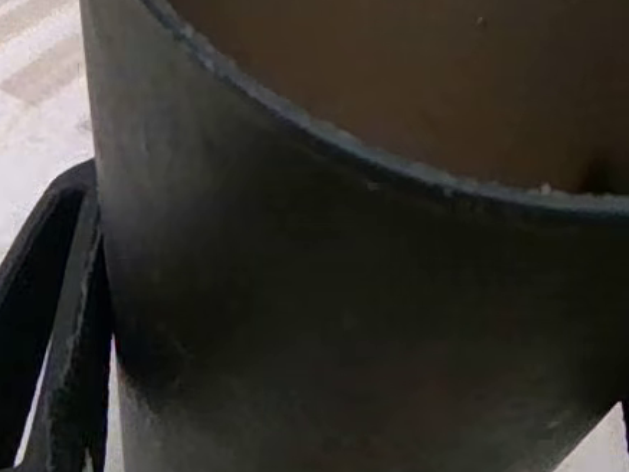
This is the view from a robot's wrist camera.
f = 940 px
Query: Say the depth of the cup at pixel (379, 386). [inches]
Result: about 4.1 inches
Query: 10 inches — is the spot at (462, 390) closer than that to the camera? (yes/no)
Result: yes
Query: Is it the spot at (589, 9) or the spot at (226, 128) that's farther from the camera?
Result: the spot at (589, 9)
Query: Camera distance of the spot at (590, 150) (inches)?
Result: about 6.1 inches
Query: how far away is the spot at (218, 245) from the camera in this shot
[inches]
Result: about 3.9 inches
Query: what depth is the spot at (192, 212) at
[inches]
Result: about 3.8 inches
Query: Range to the spot at (298, 281) (inches)?
Result: about 3.7 inches
